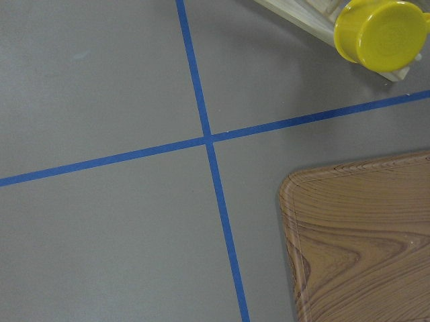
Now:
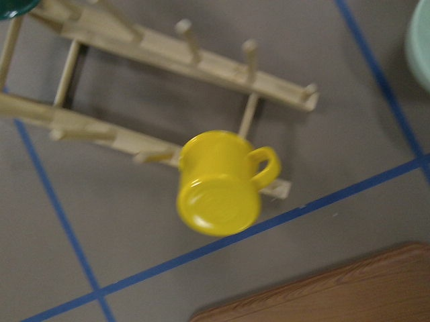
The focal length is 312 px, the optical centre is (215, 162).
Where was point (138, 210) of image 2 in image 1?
[264, 70]
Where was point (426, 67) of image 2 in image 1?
out of view
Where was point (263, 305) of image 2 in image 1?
[361, 168]
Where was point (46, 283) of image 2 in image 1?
[159, 121]
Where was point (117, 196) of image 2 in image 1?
[247, 54]
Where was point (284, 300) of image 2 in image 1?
[380, 167]
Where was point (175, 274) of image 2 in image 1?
[284, 134]
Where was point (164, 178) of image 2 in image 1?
[294, 47]
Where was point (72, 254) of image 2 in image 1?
[192, 98]
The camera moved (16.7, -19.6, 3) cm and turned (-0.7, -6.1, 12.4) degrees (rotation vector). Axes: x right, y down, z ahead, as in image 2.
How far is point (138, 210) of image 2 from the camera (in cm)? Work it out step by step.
Match in image 1: (264, 70)
Lens distortion: small
With the camera's turn undone = (264, 70) rotated by (0.7, 6.1, -12.4) degrees = (277, 52)
Disparity in y = 52 - 210 = -158 px
Pixels from centre = 52 - 162 = -110 px
Depth = (focal length * move down - pixels from centre * move ahead) / disparity = (312 * (-19.6) - (-110) * 3) / (-158) = (-6115.2 - (-330)) / (-158) = -5785.2 / (-158) = 36.6 cm
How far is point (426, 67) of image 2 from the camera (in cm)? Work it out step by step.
Match in image 1: out of view, so can't triangulate
Depth by eye ~ 28.3 cm
